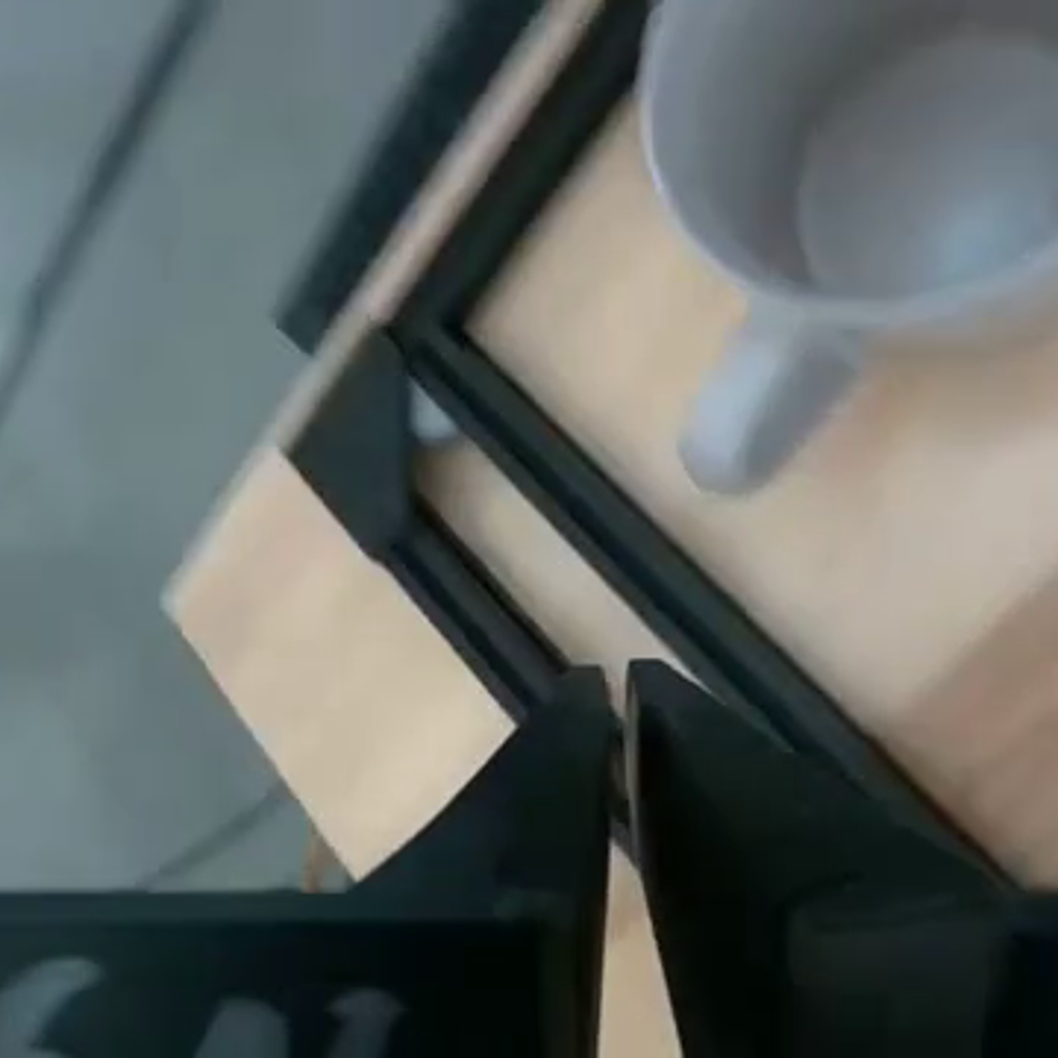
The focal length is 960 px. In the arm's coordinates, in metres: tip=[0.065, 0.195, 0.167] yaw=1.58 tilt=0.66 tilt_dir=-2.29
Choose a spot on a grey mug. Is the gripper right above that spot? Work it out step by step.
Grey mug: at (906, 145)
Going straight down, the gripper lands at: (888, 646)
Error right in the picture ≈ 0.011 m
Error up in the picture ≈ 0.140 m
Picture right, in the arm's axes = (cos(yaw), sin(yaw)) = (cos(1.58), sin(1.58)) = (-0.009, 1.000)
Picture up, in the arm's axes = (-sin(yaw), cos(yaw)) = (-1.000, -0.009)
Move = error right · picture right + error up · picture up = 0.011 · (-0.009, 1.000) + 0.140 · (-1.000, -0.009) = (-0.140, 0.010) m
New position = tip + move = (0.065, 0.195) + (-0.140, 0.010) = (-0.075, 0.205) m
Length of the move = √((-0.140)² + 0.010²) = 0.140 m
Lined up (within 0.02 m)? 0.140 ≥ 0.02, so no
